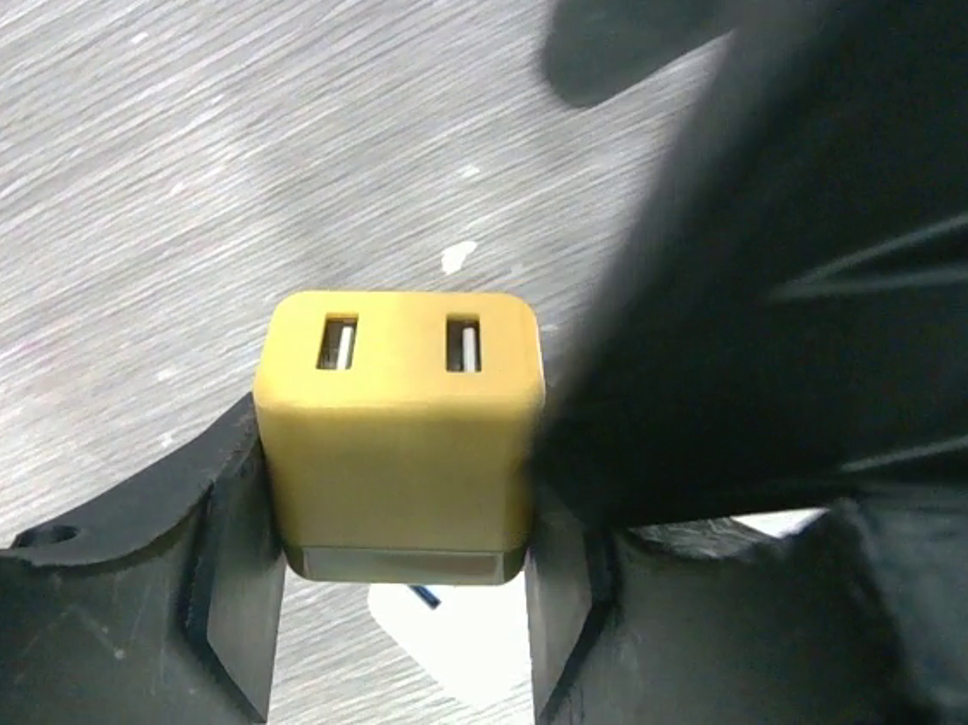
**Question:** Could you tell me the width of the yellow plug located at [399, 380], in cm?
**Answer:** 3.6

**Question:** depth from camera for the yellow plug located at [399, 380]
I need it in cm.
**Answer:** 9.9

